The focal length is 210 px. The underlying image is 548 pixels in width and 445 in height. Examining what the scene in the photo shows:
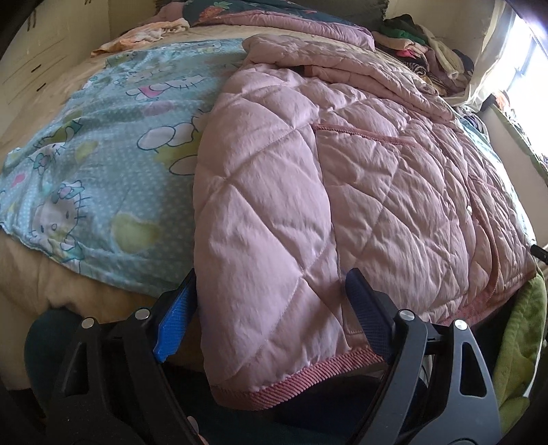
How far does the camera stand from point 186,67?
29.7 cm

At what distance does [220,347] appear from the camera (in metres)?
0.078

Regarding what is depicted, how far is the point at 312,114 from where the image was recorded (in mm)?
179

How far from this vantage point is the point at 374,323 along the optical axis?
76 millimetres

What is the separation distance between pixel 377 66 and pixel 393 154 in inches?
8.94

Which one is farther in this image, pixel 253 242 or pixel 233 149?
pixel 233 149

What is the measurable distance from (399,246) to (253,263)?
9.8cm

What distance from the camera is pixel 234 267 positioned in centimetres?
9.1

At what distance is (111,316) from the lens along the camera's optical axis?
0.321ft

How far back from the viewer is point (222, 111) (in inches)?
6.30

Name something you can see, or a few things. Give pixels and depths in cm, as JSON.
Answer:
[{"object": "pink quilted jacket", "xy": [343, 178], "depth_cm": 14.3}, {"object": "blue cartoon-print sheet", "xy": [103, 164], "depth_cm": 14.3}]

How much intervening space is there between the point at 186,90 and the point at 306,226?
25.3 centimetres

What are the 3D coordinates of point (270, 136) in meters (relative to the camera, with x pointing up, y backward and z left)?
(0.057, -0.140, 0.002)

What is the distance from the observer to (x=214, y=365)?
78mm

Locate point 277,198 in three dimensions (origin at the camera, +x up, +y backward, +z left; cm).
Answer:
(1.1, -11.5, -0.2)

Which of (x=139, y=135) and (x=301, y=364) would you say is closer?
(x=301, y=364)

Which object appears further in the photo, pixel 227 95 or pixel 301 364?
pixel 227 95

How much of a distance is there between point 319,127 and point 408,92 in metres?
0.275
